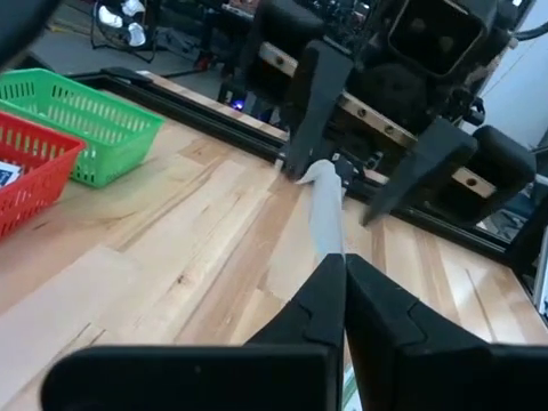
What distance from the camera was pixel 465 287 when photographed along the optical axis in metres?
0.458

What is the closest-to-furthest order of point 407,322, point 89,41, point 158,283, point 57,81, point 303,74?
point 407,322 → point 303,74 → point 158,283 → point 57,81 → point 89,41

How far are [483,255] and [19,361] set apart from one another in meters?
0.593

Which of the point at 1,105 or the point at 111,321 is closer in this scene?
the point at 111,321

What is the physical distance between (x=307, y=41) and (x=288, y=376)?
203 millimetres

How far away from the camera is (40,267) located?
27.6cm

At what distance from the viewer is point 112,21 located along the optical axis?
150.90 inches

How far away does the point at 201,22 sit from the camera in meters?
4.050

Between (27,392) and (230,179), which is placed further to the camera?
(230,179)

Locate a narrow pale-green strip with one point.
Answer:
(323, 211)

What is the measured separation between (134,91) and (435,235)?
1.759 feet

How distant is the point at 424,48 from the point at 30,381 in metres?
0.277

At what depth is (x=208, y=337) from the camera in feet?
0.881

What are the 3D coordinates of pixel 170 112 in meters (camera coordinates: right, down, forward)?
(-0.165, -0.150, 0.616)

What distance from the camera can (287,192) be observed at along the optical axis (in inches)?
20.56

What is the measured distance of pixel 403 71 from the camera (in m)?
0.201

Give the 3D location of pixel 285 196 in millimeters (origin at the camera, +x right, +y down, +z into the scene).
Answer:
(18, -12, 510)

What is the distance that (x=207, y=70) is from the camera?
13.470 ft
